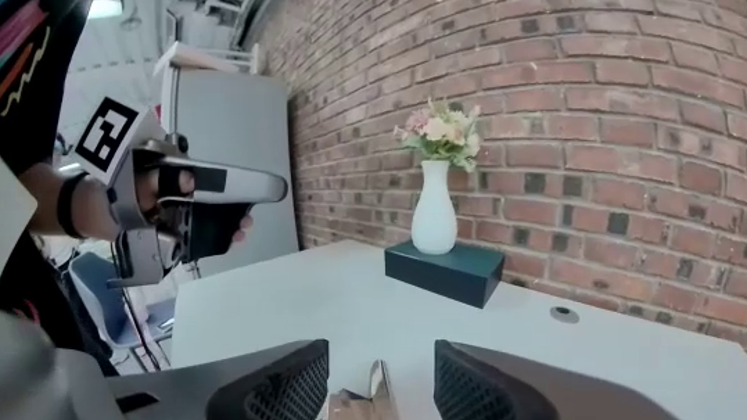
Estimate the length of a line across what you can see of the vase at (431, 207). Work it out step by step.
True span ≈ 8.2 cm
Edges: (416, 207), (453, 207)
Span in the image = 453 − 416 = 37 px
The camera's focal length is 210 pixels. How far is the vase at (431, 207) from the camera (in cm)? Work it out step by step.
Distance from the camera = focal length × true span ÷ span in the image = 210 × 8.2 ÷ 37 = 46.5 cm
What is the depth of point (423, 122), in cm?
37.6
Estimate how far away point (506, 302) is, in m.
0.37
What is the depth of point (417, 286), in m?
0.46
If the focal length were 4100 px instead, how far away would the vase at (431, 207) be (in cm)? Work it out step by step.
Distance from the camera = focal length × true span ÷ span in the image = 4100 × 8.2 ÷ 37 = 908.6 cm
